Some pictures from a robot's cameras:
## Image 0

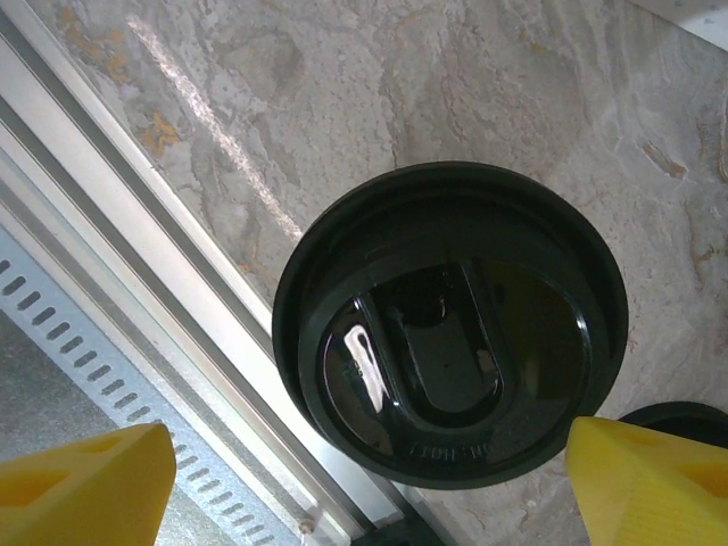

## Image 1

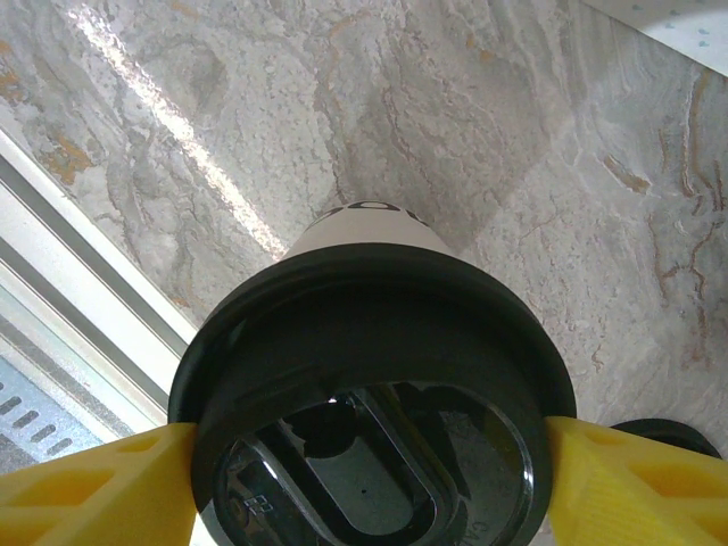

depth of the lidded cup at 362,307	3 inches
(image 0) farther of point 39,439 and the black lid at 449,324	Point 39,439
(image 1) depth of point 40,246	8 inches
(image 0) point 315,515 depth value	11 inches
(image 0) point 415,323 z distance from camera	4 inches
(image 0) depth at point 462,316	4 inches
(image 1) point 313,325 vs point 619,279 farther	Point 619,279
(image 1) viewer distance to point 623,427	9 inches
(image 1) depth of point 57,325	8 inches
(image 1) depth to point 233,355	3 inches
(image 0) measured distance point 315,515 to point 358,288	10 inches
